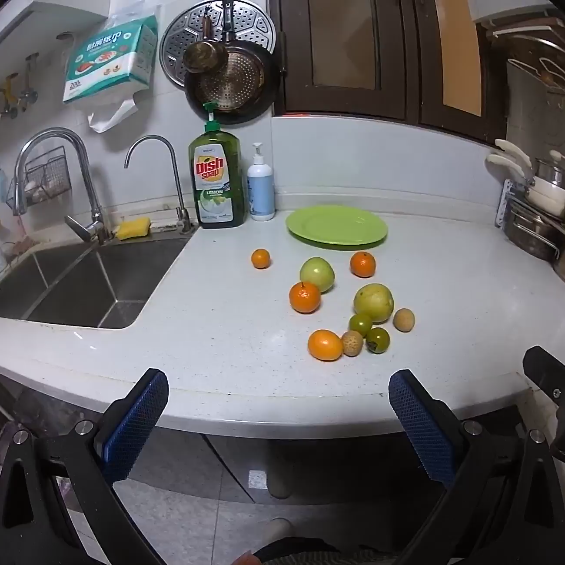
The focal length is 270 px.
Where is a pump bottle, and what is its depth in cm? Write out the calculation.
Location: (261, 185)
Edge pixels: (247, 182), (274, 180)
Size in pixels = √((274 − 247)² + (182 − 180)²) = 27 px
True size ≈ 6.1 cm
Depth = focal length × true size ÷ size in pixels = 270 × 6.1 ÷ 27 = 61.0 cm
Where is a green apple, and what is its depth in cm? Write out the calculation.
Location: (317, 274)
Edge pixels: (302, 264), (334, 283)
Size in pixels = √((334 − 302)² + (283 − 264)²) = 37 px
True size ≈ 5.2 cm
Depth = focal length × true size ÷ size in pixels = 270 × 5.2 ÷ 37 = 37.9 cm
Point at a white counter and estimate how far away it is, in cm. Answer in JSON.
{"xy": [217, 330], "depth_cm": 33.2}
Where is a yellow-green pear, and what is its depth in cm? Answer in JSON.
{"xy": [373, 302], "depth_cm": 30.6}
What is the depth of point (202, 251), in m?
0.513
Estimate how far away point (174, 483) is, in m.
0.616
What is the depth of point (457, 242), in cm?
52.9
